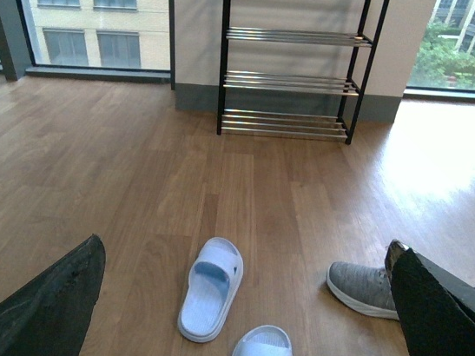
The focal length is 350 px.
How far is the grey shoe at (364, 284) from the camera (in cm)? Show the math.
Actual size ≈ 8.9 cm
Opposite edges: (360, 311), (367, 267)
Size in the image = √((367 - 360)² + (311 - 267)²) = 45 px
Distance from the camera = focal length × actual size / size in the image = 350 × 8.9 / 45 = 69.2 cm
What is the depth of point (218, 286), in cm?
69.0
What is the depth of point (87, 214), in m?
0.898
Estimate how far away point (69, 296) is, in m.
0.079
